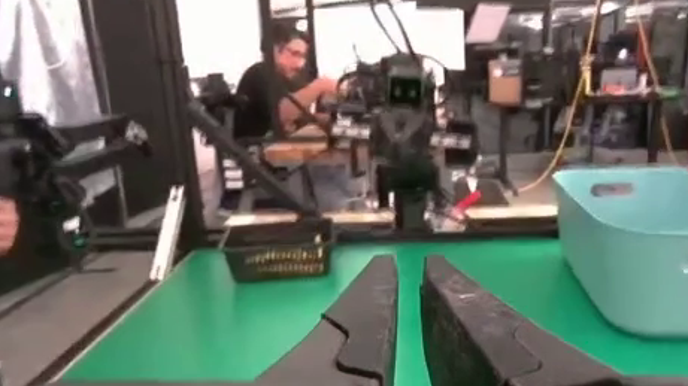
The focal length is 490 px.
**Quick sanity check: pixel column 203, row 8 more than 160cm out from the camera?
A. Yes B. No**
A.

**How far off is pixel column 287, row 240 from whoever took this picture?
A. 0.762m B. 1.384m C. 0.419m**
A.

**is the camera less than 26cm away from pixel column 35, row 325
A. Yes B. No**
B.

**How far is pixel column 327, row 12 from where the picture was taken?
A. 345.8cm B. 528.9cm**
A.

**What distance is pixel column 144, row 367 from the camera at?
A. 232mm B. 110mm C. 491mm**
C.

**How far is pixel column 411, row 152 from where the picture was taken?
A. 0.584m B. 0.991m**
A.

